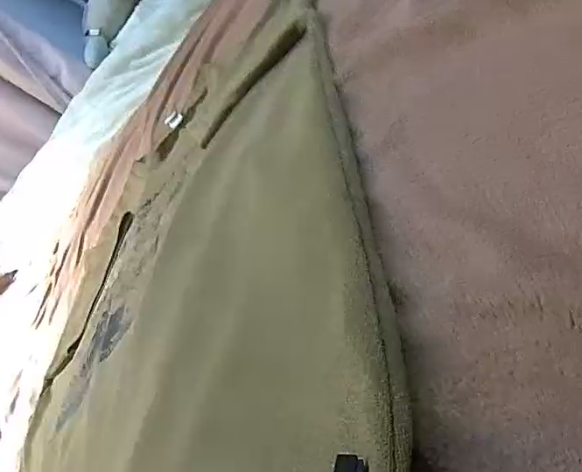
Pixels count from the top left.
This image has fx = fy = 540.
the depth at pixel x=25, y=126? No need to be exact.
1.79 m.
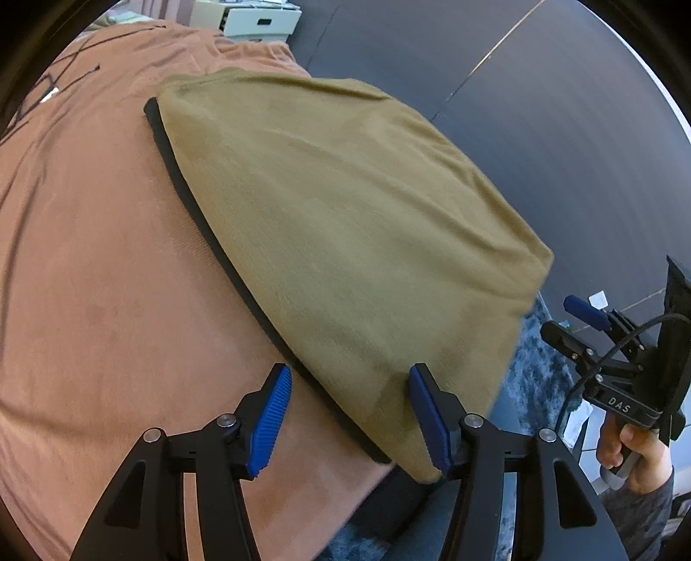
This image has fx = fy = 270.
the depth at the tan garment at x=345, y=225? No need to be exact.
0.15 m.
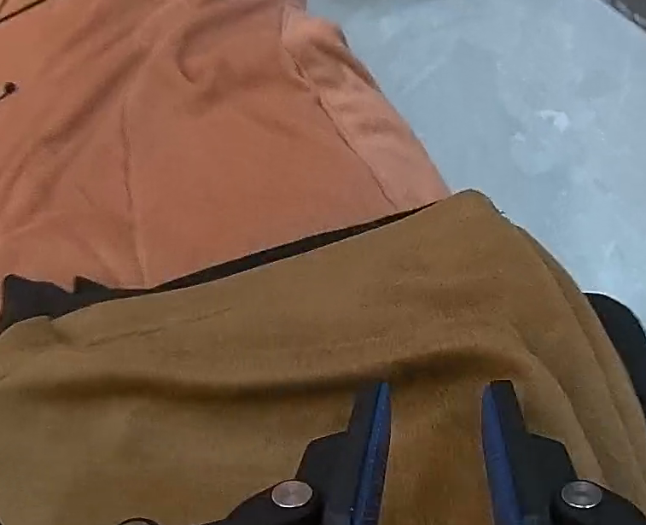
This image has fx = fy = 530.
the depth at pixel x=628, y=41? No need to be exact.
0.96 m.
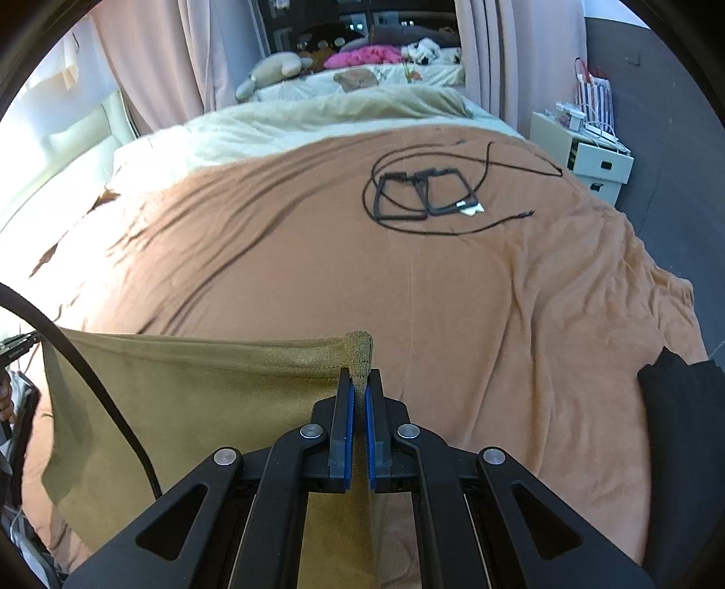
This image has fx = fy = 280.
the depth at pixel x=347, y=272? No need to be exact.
0.38 m.
